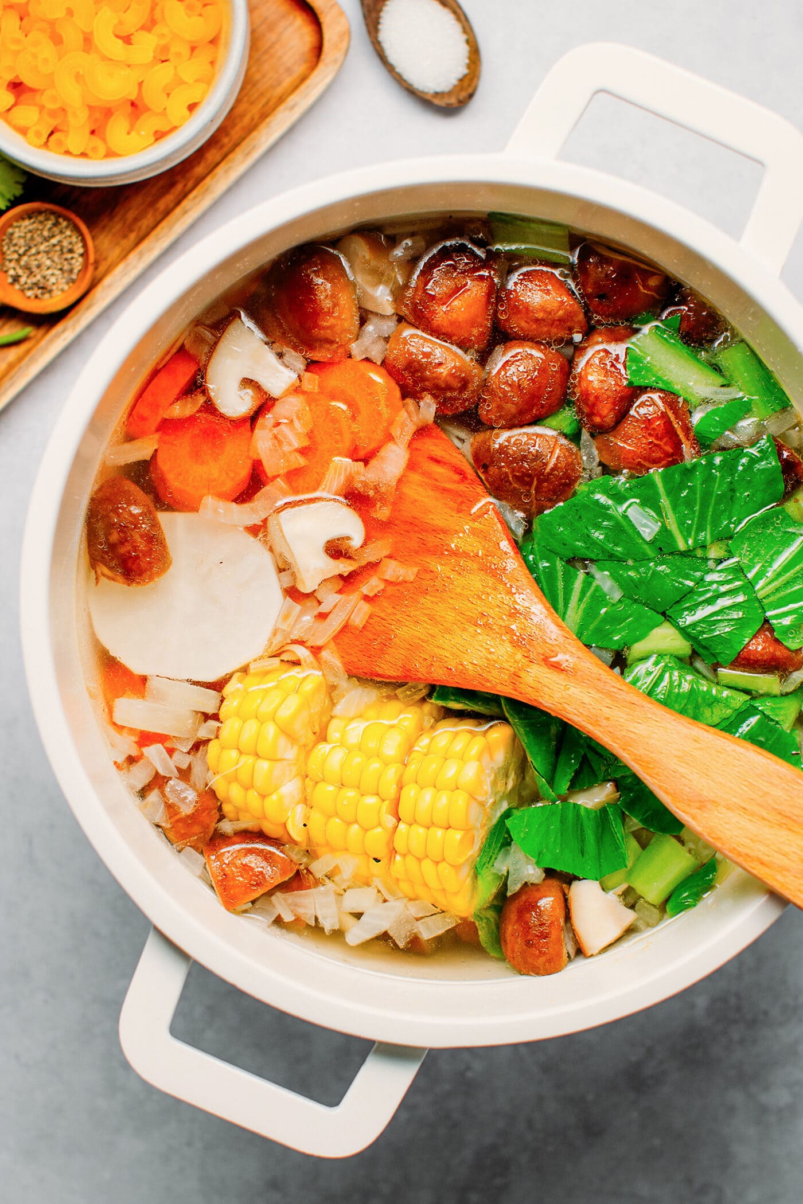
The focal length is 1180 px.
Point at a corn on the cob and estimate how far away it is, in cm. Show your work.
Position in the image: (451, 807)
Endpoints: (421, 898), (479, 720)
Size in pixels = √((479 − 421)² + (898 − 720)²) = 187 px
Real size ≈ 4.7 cm
Distance from the camera = focal length × real size / size in pixels = 1180 × 4.7 / 187 = 29.7 cm
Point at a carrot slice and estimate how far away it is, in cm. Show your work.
Position in the image: (201, 460)
Endpoints: (154, 488), (249, 431)
Size in pixels = √((249 − 154)² + (488 − 431)²) = 111 px
Real size ≈ 2.9 cm
Distance from the camera = focal length × real size / size in pixels = 1180 × 2.9 / 111 = 30.8 cm
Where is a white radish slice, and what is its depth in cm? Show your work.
Position in the image: (193, 605)
Endpoints: (104, 645), (272, 566)
Size in pixels = √((272 − 104)² + (645 − 566)²) = 186 px
Real size ≈ 5.0 cm
Distance from the camera = focal length × real size / size in pixels = 1180 × 5.0 / 186 = 31.7 cm
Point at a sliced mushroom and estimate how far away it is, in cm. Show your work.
Position in the image: (244, 367)
Endpoints: (241, 318), (242, 417)
Size in pixels = √((242 − 241)² + (417 − 318)²) = 99 px
Real size ≈ 2.6 cm
Distance from the camera = focal length × real size / size in pixels = 1180 × 2.6 / 99 = 31.0 cm
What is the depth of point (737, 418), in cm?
30.6
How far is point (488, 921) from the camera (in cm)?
31.5
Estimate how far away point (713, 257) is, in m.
0.27
